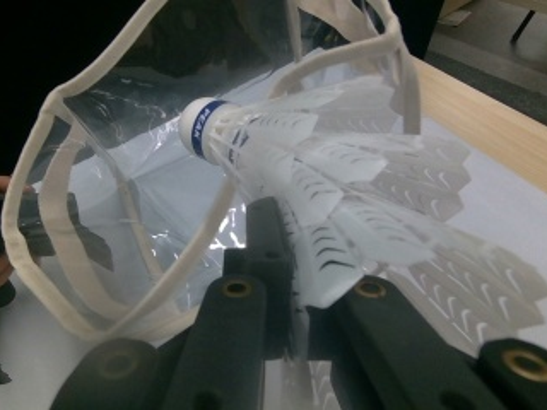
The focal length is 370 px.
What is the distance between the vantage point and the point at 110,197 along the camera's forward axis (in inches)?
15.85

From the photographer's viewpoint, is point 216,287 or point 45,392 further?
point 45,392

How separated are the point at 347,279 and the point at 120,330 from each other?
5.34 inches

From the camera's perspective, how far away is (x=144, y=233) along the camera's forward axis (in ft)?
1.182

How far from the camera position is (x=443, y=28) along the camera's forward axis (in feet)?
5.869

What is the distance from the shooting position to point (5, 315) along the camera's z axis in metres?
0.330

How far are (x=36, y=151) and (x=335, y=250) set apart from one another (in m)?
0.212

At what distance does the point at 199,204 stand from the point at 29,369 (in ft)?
0.688

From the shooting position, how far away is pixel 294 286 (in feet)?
0.267

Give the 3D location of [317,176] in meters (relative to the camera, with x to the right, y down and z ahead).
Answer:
(0.013, -0.009, 0.118)

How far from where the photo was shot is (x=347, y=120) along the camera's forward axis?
0.163 m

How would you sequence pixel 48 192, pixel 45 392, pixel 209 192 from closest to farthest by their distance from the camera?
pixel 48 192
pixel 45 392
pixel 209 192

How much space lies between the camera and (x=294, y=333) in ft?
0.262

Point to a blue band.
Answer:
(199, 128)

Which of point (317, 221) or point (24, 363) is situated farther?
point (24, 363)

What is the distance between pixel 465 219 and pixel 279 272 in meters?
0.314

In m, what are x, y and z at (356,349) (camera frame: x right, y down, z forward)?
(0.014, 0.024, 0.062)

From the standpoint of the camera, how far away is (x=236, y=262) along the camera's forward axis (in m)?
0.084
